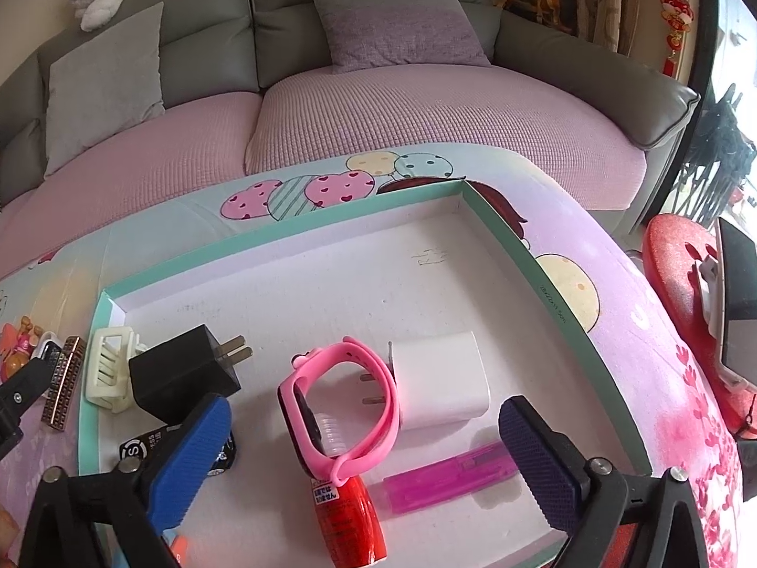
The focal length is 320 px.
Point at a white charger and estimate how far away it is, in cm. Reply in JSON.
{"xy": [441, 383], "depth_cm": 13.7}
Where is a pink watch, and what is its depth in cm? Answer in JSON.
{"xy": [351, 404], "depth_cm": 16.1}
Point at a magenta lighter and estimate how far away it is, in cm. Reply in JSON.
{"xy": [451, 478], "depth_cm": 12.7}
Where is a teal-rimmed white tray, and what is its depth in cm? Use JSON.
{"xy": [556, 299], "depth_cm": 16.0}
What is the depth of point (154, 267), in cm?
19.4
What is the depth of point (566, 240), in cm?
21.9
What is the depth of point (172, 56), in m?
0.56
